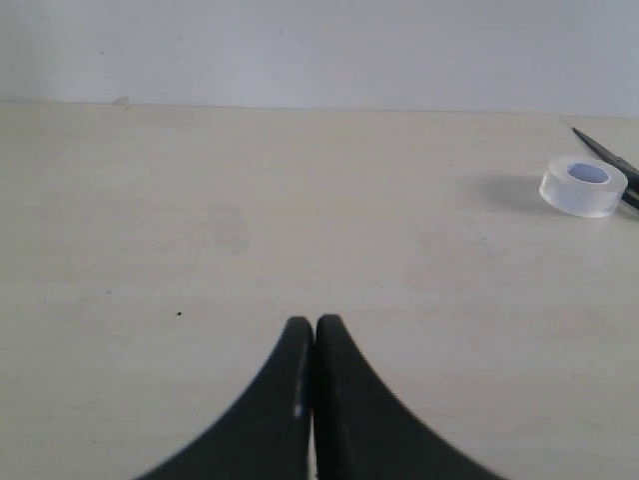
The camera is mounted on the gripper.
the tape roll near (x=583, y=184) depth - 472 millimetres
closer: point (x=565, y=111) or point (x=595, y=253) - point (x=595, y=253)
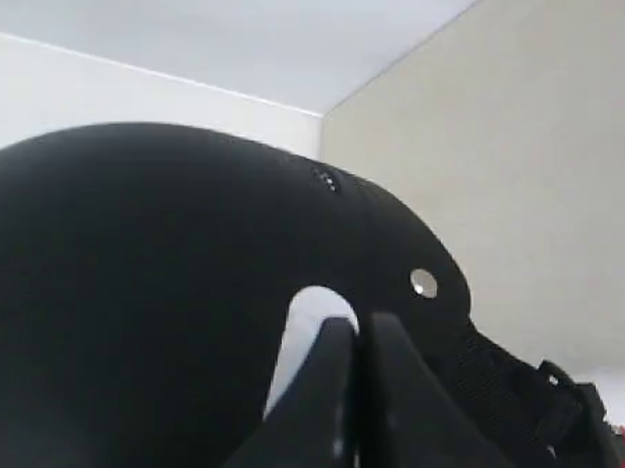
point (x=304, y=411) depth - 87 millimetres
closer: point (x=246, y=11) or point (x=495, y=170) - point (x=495, y=170)
